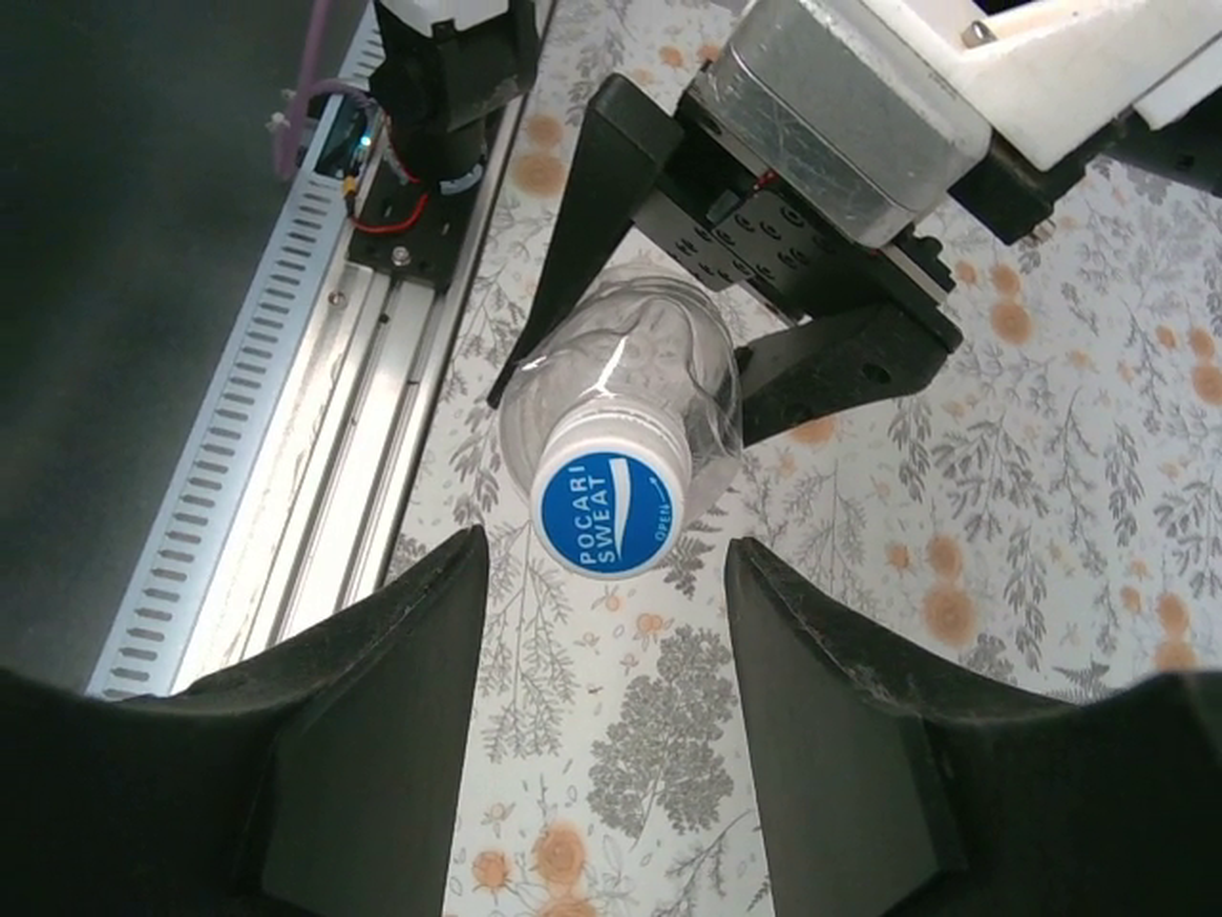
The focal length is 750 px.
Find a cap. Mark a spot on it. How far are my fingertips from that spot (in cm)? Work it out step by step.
Where the fingertips would meet: at (605, 552), depth ≈ 14.9 cm
Cap: at (613, 476), depth ≈ 13.7 cm
Forward = object depth - fingertip depth = 13.7 - 14.9 = -1.2 cm
Right of the fingertips ≈ 0.2 cm
Down from the fingertips ≈ -1.5 cm
Total distance = sqrt(forward^2 + right^2 + down^2) = sqrt((-1.2)^2 + 0.2^2 + (-1.5)^2) = 1.9 cm
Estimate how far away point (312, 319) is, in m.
0.49
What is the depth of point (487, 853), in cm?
41.6
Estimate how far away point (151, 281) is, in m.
0.47
